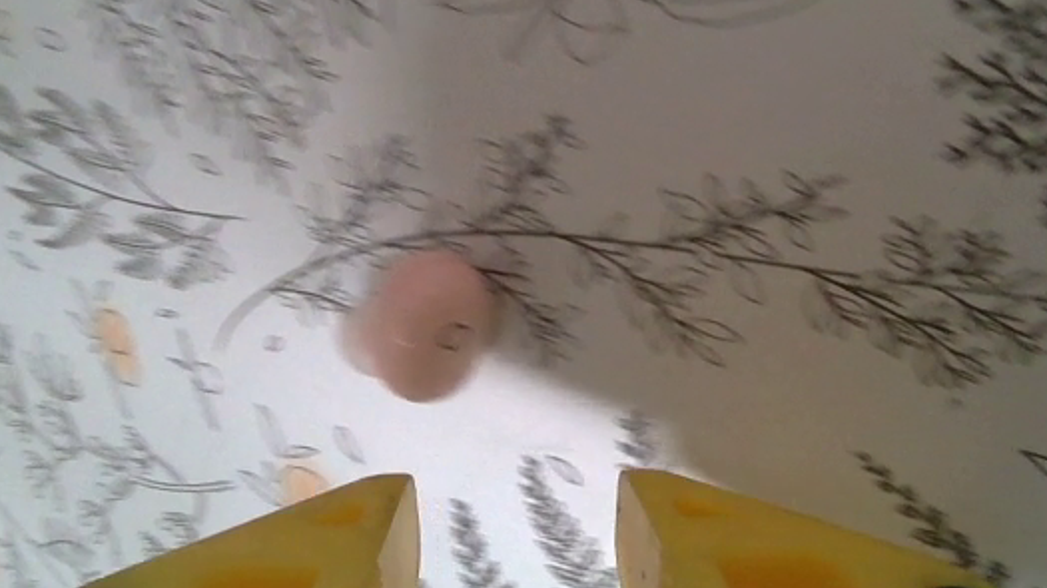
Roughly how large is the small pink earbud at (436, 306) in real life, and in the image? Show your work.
Real span ≈ 2.2 cm
Edges: (381, 383), (468, 264)
Span in pixels = √((468 - 381)² + (383 - 264)²) = 147 px
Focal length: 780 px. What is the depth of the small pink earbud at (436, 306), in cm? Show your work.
Distance = focal length × real span / span in pixels = 780 × 2.2 / 147 = 11.7 cm
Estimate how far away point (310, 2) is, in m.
0.115
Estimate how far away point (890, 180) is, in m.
0.081
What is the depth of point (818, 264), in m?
0.087
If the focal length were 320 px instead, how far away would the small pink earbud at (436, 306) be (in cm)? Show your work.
Distance = focal length × real span / span in pixels = 320 × 2.2 / 147 = 4.8 cm
